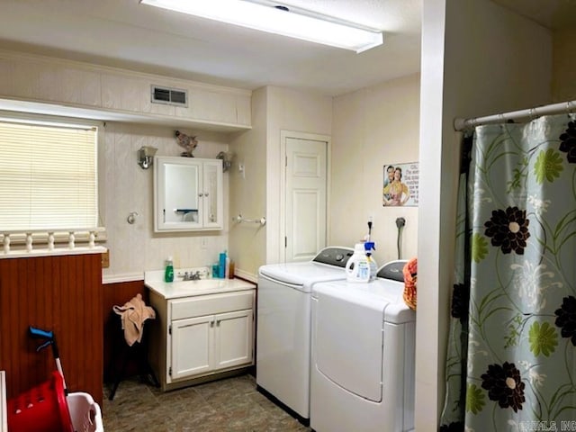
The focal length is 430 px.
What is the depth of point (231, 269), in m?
3.994
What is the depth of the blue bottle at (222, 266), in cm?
400.0
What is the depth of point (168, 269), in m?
3.768
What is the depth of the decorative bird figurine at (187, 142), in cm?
388.7
